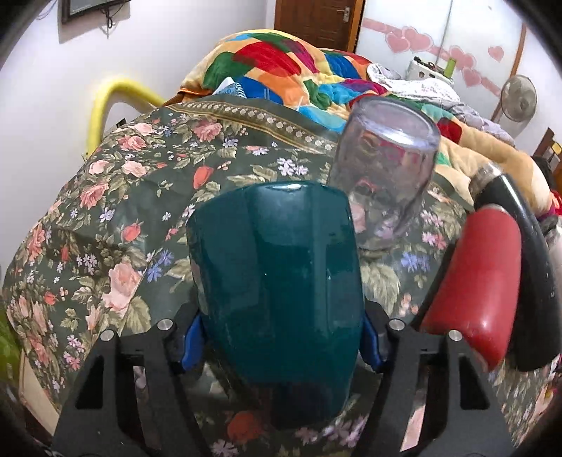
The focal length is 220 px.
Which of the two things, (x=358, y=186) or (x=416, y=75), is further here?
(x=416, y=75)

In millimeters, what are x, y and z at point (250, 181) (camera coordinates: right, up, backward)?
(-24, 36, -170)

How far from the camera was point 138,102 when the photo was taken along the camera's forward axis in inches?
33.45

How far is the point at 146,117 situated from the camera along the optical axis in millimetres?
387

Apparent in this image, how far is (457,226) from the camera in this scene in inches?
5.99

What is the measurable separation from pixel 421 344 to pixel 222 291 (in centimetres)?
7.8

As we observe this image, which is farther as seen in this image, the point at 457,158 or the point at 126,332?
the point at 457,158

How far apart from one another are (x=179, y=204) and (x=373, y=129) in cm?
16.5

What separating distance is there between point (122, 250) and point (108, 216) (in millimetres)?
47

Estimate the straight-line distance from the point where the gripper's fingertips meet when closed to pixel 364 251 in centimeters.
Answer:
6.1

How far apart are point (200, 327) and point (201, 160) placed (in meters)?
0.163

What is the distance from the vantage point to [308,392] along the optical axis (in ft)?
0.208

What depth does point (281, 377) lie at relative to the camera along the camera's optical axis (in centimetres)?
6.3

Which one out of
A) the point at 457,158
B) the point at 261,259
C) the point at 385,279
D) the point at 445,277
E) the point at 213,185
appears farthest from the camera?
the point at 457,158

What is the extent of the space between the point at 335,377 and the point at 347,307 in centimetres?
2.9

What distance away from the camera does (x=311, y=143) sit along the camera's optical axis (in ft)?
1.102

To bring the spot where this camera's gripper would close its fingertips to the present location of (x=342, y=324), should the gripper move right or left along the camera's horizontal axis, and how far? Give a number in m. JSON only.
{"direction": "right", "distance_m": 0.022}

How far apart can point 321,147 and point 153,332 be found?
34.0 centimetres

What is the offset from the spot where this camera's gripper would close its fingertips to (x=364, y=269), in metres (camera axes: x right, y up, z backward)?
(0.055, 0.007, -0.003)

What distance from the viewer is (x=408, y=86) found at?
0.564 m

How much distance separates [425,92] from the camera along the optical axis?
20.79 inches

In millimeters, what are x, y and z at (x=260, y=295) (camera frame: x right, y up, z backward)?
(-7, -21, -66)

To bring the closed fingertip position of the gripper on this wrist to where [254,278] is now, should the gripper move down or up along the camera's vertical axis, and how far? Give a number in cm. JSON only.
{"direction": "up", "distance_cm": 1.9}

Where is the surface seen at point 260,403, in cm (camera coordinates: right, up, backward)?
(-0.9, -7.4, -6.8)

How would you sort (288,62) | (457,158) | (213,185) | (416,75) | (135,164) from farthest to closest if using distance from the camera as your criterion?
(416,75) > (288,62) > (457,158) > (135,164) > (213,185)

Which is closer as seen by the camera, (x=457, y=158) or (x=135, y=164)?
(x=135, y=164)

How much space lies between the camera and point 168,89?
1.022 metres
